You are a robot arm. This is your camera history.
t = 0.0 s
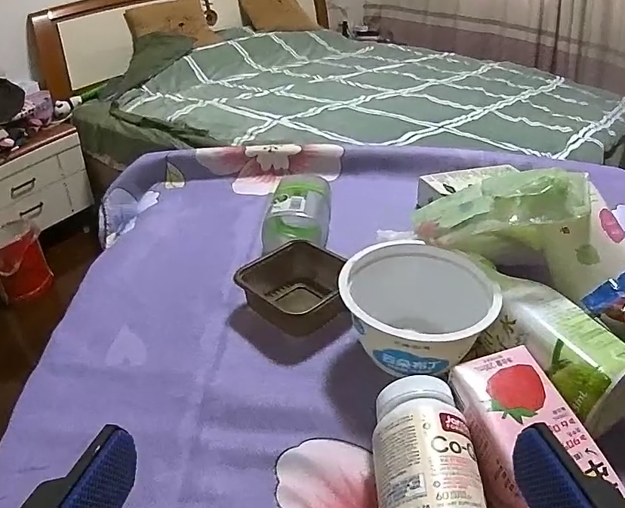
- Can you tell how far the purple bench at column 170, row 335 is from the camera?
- 311 millimeters.
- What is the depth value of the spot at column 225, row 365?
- The depth is 286 millimeters.
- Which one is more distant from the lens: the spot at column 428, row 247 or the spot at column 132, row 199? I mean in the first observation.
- The spot at column 132, row 199 sits farther back.
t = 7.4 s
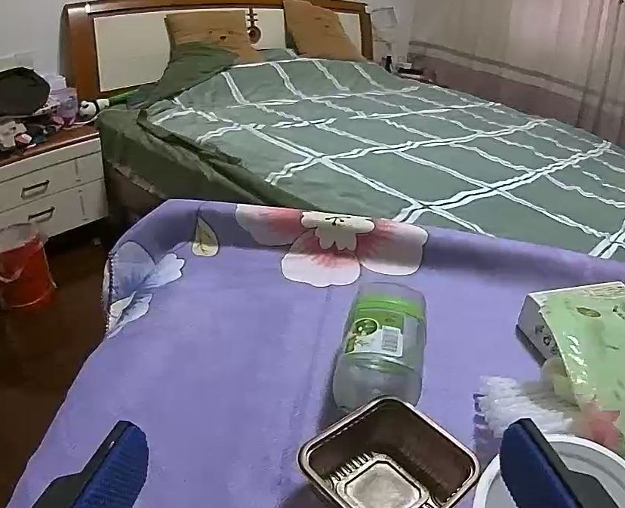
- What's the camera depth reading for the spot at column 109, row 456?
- It's 89 millimeters away.
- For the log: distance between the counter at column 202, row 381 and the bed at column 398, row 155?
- About 1118 millimeters.
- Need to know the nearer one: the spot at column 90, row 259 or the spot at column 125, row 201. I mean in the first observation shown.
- The spot at column 125, row 201 is closer to the camera.
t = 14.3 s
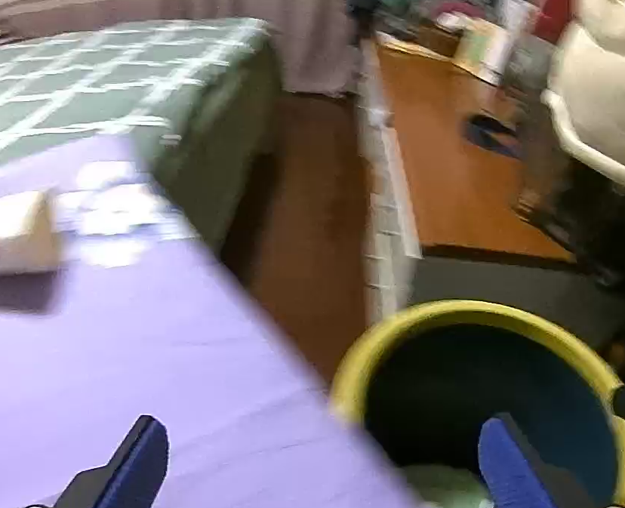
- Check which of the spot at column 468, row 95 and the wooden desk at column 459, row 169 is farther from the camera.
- That would be the spot at column 468, row 95.
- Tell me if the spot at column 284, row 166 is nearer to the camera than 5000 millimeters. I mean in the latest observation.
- Yes.
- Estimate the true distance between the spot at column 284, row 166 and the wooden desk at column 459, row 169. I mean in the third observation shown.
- About 1364 millimeters.
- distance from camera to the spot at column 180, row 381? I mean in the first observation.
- Estimated at 275 millimeters.
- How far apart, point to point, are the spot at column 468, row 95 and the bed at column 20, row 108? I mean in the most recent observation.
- The distance is about 1322 millimeters.
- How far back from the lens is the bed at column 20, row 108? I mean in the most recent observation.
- That's 1115 millimeters.
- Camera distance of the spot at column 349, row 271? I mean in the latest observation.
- The camera is 1570 millimeters from the spot at column 349, row 271.
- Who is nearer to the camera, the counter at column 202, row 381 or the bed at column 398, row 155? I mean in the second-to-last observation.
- The counter, I think.
